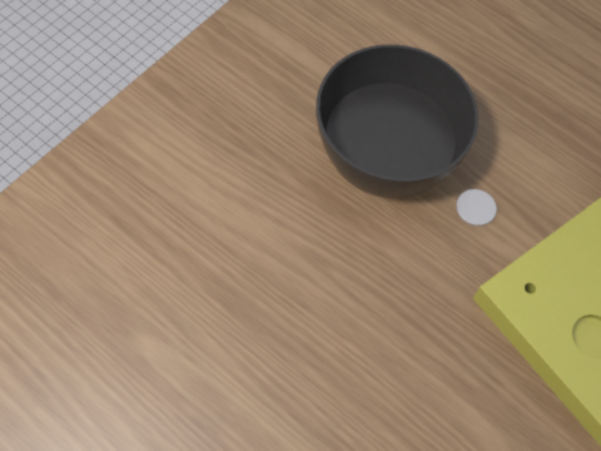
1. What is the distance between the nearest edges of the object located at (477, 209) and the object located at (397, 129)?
0.5 in
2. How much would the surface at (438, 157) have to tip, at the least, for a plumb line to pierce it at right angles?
0°
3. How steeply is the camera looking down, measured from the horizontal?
63°
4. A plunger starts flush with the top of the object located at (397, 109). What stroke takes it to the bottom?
1.0 in
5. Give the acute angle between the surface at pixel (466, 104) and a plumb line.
9°
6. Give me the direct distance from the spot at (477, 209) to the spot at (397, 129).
2.6 in
